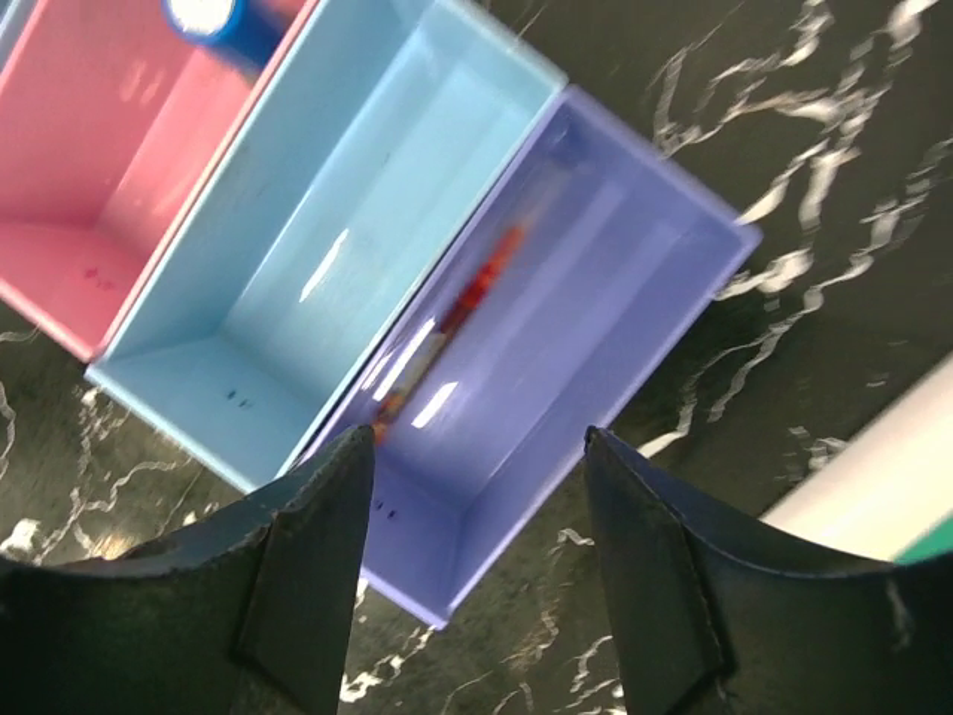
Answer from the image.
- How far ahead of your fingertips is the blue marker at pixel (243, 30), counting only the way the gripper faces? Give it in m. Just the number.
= 0.120
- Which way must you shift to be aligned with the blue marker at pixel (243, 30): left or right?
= left
